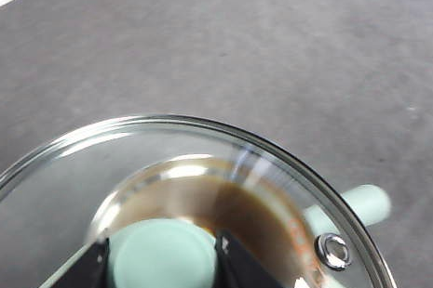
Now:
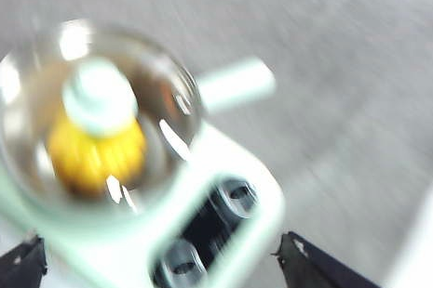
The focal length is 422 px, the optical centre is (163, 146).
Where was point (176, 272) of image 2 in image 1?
out of view
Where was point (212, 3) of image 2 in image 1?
[302, 113]
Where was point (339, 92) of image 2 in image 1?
out of view
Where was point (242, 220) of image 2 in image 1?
out of view
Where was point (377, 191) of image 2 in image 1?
out of view
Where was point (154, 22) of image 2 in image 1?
hidden
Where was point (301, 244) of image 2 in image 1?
on the gripper
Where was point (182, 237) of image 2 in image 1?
out of view
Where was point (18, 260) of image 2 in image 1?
on the gripper
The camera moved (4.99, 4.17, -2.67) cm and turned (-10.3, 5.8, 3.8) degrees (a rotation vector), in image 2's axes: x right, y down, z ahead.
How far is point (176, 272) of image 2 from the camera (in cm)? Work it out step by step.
Same point in image 1: out of view, so can't triangulate
Estimated depth ≈ 34.2 cm
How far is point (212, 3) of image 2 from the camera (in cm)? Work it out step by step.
Same point in image 1: (302, 113)
Lens distortion: small
Corrected for the turn = (302, 113) rotated by (10.3, -5.8, -3.8) degrees = (255, 29)
Shift in x = 255 − 212 = 43 px
Pixels from centre = 255 − 163 = 92 px
Depth = (focal length × move right − pixels from centre × move ahead) ÷ shift = (422 × 4.99 − 92 × (-2.67)) ÷ 43 = (2105.78 − (-245.64)) ÷ 43 = 2351.42 ÷ 43 = 54.7 cm
